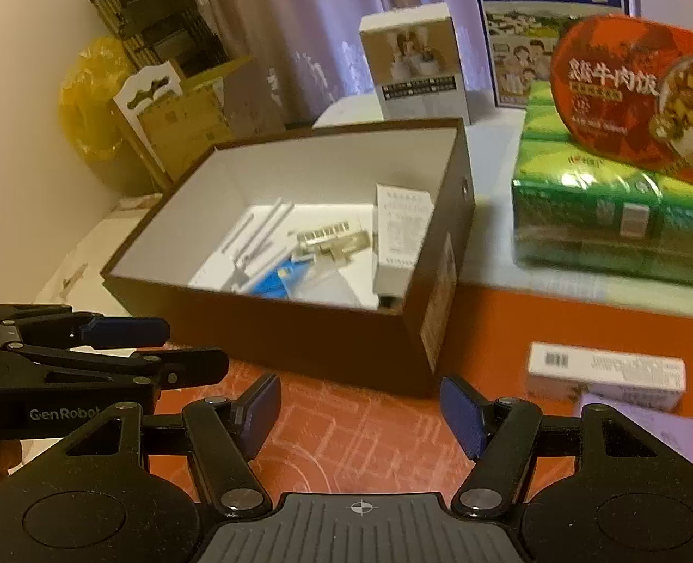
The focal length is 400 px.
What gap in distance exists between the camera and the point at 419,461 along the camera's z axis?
11.12 inches

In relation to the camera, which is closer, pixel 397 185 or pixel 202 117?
pixel 397 185

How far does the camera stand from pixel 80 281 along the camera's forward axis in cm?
124.7

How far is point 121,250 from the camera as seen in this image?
412 mm

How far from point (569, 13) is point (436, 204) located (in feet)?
1.350

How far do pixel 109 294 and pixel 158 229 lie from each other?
2.732 feet

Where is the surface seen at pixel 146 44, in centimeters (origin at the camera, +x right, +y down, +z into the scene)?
(-89.6, -104.9, 142.7)

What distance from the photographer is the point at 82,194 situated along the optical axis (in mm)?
1436

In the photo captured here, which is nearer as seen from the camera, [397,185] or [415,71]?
[397,185]

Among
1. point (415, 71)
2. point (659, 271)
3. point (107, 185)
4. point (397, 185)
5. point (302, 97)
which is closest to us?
point (659, 271)

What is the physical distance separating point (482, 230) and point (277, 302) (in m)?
0.258

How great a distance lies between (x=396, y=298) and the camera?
14.85 inches

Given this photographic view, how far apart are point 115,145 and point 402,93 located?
1282 millimetres

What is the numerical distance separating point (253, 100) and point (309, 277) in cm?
101.2

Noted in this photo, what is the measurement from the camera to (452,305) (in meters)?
0.375

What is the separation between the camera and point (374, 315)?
0.245 meters

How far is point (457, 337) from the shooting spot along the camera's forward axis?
350 millimetres

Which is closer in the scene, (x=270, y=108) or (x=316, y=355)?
(x=316, y=355)

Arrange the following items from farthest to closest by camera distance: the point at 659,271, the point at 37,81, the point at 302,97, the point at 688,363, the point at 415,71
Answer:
1. the point at 302,97
2. the point at 37,81
3. the point at 415,71
4. the point at 659,271
5. the point at 688,363

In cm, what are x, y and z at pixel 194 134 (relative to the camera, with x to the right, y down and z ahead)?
(-50.0, -47.7, 120.5)

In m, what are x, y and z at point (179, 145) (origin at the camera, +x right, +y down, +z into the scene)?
(-0.574, -0.465, 1.264)

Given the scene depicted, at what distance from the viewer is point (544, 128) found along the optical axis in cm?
36.0
